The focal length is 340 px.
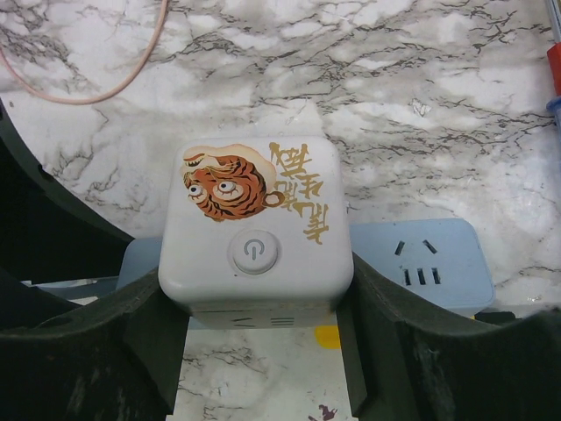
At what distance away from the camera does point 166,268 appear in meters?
0.096

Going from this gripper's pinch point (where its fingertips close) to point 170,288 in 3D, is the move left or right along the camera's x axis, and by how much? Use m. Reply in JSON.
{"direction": "left", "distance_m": 0.026}

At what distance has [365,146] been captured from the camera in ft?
0.647

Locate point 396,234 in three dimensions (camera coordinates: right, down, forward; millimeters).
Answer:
(52, 10, 156)

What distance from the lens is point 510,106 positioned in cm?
17.8

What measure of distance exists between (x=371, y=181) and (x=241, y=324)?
111 millimetres

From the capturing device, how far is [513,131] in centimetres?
17.8

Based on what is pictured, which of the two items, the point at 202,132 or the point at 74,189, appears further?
the point at 74,189

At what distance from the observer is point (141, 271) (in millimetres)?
165

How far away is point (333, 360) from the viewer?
0.200 meters

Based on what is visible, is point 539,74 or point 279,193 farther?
point 539,74

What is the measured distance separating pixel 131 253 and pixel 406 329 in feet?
0.467

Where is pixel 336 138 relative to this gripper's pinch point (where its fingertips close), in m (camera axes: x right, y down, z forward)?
(0.037, -0.063, 0.053)

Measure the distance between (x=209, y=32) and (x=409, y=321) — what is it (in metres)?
0.220

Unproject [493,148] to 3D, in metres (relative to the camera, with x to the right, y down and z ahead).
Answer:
(0.112, -0.034, 0.180)

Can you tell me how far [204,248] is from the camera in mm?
98

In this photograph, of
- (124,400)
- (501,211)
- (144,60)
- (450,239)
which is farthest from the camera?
(144,60)

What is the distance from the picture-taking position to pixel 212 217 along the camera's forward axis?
103 millimetres

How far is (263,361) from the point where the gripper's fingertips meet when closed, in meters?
0.096

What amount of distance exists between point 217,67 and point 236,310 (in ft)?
0.562

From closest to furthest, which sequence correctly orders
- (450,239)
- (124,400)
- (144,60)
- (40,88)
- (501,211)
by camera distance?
(124,400)
(450,239)
(501,211)
(144,60)
(40,88)

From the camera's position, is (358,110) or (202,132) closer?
(358,110)

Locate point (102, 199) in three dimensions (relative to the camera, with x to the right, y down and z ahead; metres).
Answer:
(-0.129, -0.010, 0.244)

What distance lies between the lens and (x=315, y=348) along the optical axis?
0.667 ft

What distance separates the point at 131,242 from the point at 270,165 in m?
0.100

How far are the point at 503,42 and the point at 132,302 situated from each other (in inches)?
8.38

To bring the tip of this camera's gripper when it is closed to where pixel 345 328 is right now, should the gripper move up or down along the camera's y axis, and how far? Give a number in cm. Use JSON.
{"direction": "down", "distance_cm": 2.4}
